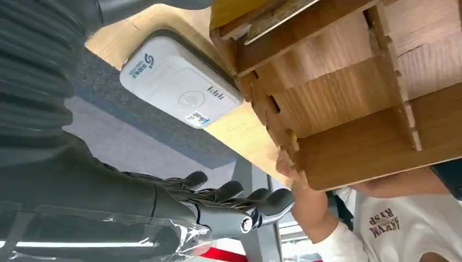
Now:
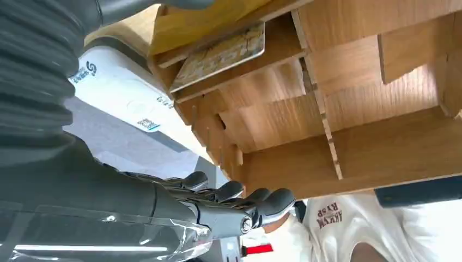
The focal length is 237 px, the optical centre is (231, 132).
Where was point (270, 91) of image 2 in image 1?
[330, 59]
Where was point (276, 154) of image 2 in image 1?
[336, 135]
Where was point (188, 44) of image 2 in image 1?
[250, 11]
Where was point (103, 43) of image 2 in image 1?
[161, 34]
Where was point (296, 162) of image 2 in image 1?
[360, 140]
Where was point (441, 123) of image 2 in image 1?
out of view
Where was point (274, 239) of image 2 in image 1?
[323, 250]
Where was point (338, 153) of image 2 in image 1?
[409, 124]
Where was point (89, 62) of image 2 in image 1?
[147, 54]
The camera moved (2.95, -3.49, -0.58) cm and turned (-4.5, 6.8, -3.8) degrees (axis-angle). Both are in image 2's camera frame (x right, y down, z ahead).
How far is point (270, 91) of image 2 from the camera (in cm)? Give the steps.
Same point in image 1: (330, 59)
Lens distortion: small
With the camera's turn undone = (330, 59) rotated by (4.5, -6.8, 3.8) degrees = (306, 47)
Parallax in y = 47 - 91 = -44 px
Pixels from centre = 47 - 132 = -85 px
Depth = (focal length * move down - pixels from centre * move ahead) / parallax = (237 * (-3.49) - (-85) * (-0.58)) / (-44) = (-827.13 - 49.3) / (-44) = -876.43 / (-44) = 19.9 cm
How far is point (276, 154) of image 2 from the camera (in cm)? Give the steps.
Same point in image 1: (336, 135)
Lens distortion: small
With the camera's turn undone = (336, 135) rotated by (4.5, -6.8, 3.8) degrees = (304, 122)
Parallax in y = 122 - 154 = -32 px
Pixels from centre = 122 - 132 = -10 px
Depth = (focal length * move down - pixels from centre * move ahead) / parallax = (237 * (-3.49) - (-10) * (-0.58)) / (-32) = (-827.13 - 5.8) / (-32) = -832.93 / (-32) = 26.0 cm
